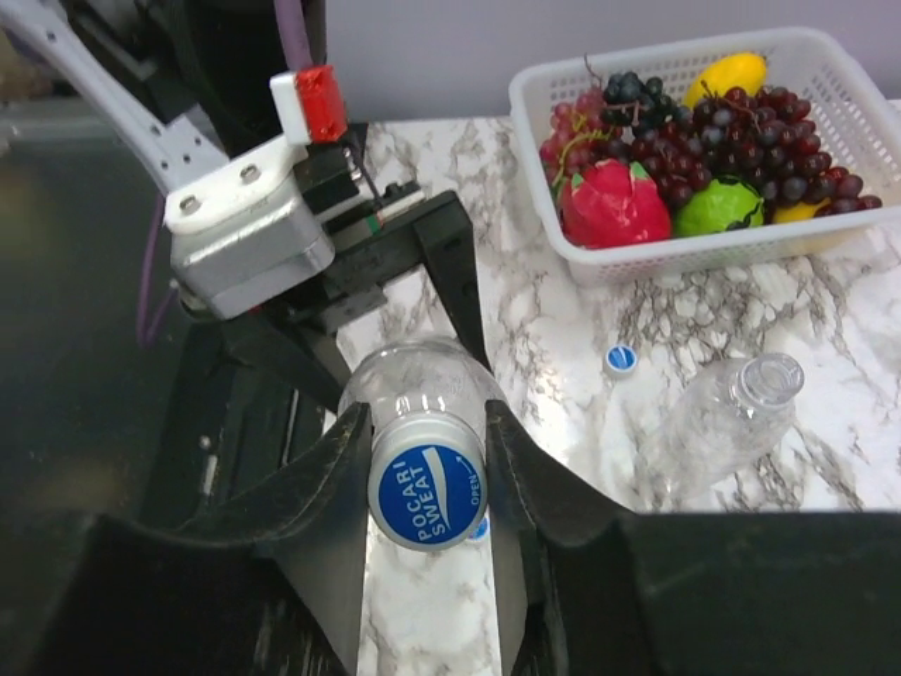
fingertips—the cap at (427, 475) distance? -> 0.026 m
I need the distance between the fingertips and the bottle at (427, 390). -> 0.007 m
